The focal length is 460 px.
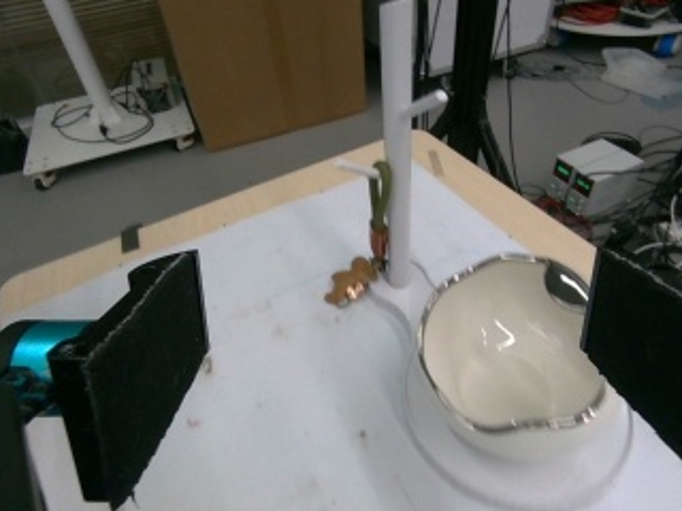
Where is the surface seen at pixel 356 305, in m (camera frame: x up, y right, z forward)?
(-0.048, 0.015, 0.446)

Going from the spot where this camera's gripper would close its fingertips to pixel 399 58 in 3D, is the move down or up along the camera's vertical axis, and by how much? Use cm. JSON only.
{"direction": "up", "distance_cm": 13.2}

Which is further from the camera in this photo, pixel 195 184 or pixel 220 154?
pixel 220 154

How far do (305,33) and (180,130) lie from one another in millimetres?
654

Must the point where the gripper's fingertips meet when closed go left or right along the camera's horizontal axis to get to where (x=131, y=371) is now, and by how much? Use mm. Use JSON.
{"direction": "left", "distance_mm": 42}

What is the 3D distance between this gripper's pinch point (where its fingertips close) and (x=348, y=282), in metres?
0.344

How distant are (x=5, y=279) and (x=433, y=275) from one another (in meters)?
1.562

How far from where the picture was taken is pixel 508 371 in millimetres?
340

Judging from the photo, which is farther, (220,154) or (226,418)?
(220,154)

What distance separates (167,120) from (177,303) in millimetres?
2144

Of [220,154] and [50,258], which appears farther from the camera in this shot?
[220,154]

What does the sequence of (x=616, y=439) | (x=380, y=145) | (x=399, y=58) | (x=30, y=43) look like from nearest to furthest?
(x=399, y=58) < (x=616, y=439) < (x=380, y=145) < (x=30, y=43)

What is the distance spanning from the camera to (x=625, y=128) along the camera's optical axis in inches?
72.99

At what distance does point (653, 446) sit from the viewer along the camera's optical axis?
1.068 ft

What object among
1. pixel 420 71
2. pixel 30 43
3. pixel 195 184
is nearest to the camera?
pixel 420 71

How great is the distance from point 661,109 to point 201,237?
215.0cm

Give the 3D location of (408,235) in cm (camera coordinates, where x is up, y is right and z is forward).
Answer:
(1.8, 5.8, 40.2)

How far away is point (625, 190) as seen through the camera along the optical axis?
144.8 cm

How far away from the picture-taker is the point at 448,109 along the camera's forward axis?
4.671ft

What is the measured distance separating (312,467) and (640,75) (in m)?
2.509

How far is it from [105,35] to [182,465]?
236.5cm

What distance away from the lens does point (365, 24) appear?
2.315 meters

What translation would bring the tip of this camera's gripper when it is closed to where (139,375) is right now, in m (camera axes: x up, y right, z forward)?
(-0.013, -0.041, -0.040)

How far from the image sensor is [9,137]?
194.3 centimetres

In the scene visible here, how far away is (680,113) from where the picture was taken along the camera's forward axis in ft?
6.219

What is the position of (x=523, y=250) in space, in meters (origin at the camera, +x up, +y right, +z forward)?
(0.006, 0.191, 0.483)

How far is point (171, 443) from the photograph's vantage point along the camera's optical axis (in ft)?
1.183
